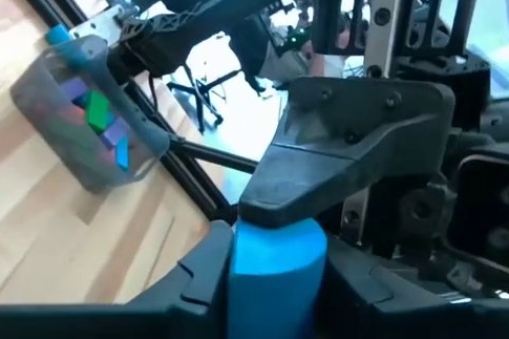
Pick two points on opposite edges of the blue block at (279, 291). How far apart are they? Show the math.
True size ≈ 2.1 cm
Edges: (227, 290), (317, 293)
Size in the image = √((317 - 227)² + (293 - 290)²) = 90 px
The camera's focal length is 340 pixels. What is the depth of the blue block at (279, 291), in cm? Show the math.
Depth = focal length · true size / size in the image = 340 · 2.1 / 90 = 7.9 cm
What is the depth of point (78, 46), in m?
0.507
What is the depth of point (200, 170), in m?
0.731
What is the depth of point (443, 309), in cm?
4.1
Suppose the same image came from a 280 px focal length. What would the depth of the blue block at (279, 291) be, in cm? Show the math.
Depth = focal length · true size / size in the image = 280 · 2.1 / 90 = 6.5 cm
